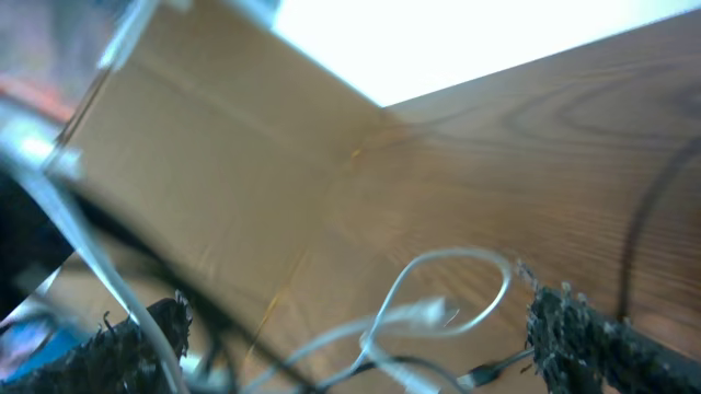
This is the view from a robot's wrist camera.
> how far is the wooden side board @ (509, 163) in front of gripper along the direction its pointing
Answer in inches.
13.7 inches
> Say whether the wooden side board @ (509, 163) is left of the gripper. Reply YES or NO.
NO
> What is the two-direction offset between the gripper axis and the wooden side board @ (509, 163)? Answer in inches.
7.9 inches right, 3.0 inches down
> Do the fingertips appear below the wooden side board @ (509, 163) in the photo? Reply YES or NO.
YES
